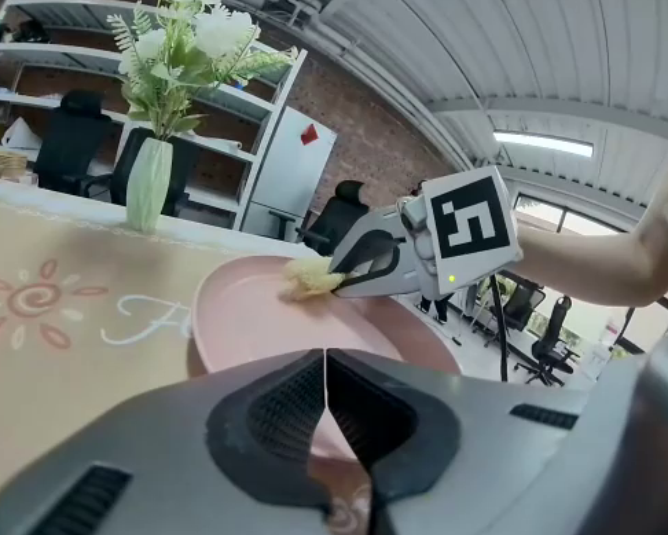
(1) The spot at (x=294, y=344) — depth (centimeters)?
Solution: 17.6 centimeters
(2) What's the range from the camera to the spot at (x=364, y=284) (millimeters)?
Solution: 225 millimeters
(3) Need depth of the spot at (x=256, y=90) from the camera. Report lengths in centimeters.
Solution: 155.1 centimeters
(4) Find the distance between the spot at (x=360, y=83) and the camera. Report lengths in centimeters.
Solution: 203.2 centimeters
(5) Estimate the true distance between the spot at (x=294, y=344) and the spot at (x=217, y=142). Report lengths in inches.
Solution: 64.5 inches
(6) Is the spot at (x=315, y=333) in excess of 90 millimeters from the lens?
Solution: Yes
